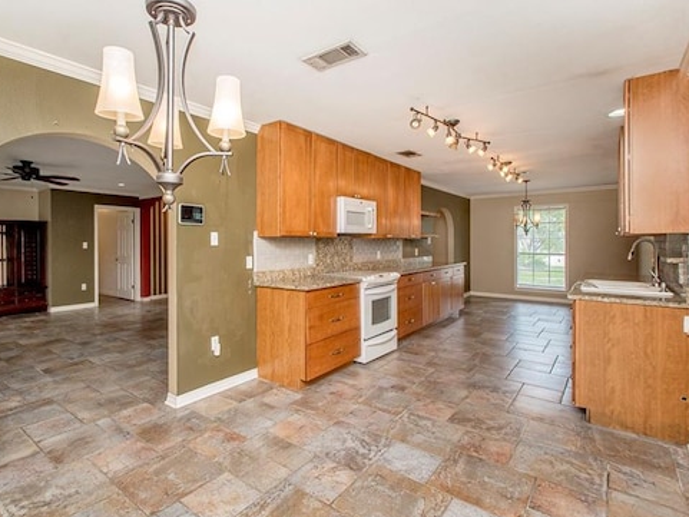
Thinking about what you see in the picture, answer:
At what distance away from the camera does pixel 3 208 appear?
659cm

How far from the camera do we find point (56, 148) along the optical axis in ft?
14.0

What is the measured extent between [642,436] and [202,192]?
11.8 feet

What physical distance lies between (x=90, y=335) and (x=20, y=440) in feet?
10.2

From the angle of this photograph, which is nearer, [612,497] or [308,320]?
[612,497]

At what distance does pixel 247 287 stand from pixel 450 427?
203 cm

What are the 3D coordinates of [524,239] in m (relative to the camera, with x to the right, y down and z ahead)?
(4.01, -0.44, 9.44)

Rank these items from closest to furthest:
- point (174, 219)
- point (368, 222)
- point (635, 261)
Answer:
point (174, 219) → point (368, 222) → point (635, 261)

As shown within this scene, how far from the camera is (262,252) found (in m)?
3.83

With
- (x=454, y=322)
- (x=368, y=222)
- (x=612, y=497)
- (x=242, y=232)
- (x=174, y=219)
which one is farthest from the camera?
(x=454, y=322)

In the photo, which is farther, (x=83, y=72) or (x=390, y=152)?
(x=390, y=152)

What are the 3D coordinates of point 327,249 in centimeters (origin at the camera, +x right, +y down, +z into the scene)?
(-24, -11, 487)

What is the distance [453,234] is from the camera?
912 cm

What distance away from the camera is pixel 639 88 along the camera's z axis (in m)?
2.85

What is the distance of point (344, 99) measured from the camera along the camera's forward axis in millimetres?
3109

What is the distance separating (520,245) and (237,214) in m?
7.76

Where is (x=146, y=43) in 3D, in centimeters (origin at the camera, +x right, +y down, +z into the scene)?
(-112, -121, 205)

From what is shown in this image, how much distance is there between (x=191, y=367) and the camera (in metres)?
3.12

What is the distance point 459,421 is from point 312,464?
1.21 metres

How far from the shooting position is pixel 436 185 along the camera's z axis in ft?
26.6

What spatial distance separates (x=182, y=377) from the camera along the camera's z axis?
10.0ft

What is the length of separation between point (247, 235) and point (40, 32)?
2.11 metres

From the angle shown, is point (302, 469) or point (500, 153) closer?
point (302, 469)
